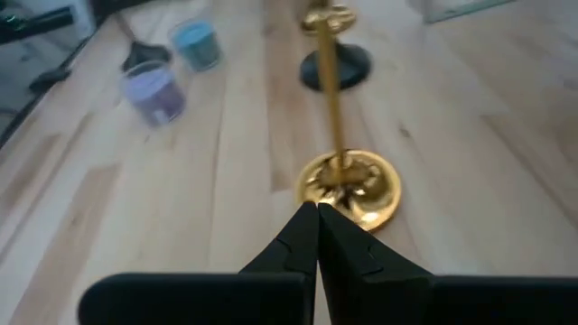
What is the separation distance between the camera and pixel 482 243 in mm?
152

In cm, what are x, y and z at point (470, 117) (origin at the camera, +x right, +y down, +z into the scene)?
(12.8, -3.3, 20.8)

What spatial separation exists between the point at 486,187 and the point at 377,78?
0.429 ft

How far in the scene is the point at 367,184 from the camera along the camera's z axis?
0.183 meters

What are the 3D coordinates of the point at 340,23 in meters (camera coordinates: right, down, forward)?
(0.057, -0.160, 0.332)

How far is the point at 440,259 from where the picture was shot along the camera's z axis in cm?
15.1

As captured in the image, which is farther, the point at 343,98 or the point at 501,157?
the point at 343,98

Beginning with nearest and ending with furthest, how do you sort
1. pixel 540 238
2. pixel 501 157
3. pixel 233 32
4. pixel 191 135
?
pixel 540 238 → pixel 501 157 → pixel 191 135 → pixel 233 32

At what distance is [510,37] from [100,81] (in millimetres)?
466

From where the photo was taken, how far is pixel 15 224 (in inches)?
9.57

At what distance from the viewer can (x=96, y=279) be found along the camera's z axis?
0.626ft

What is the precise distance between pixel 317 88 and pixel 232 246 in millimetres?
157

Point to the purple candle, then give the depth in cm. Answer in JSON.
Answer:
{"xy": [152, 93], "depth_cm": 27.0}

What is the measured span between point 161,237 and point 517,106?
0.263 meters

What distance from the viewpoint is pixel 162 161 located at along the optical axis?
0.254 metres

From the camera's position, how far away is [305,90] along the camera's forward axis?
27.2 cm

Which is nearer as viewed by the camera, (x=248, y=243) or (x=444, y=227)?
(x=444, y=227)

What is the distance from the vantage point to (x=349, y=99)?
251mm
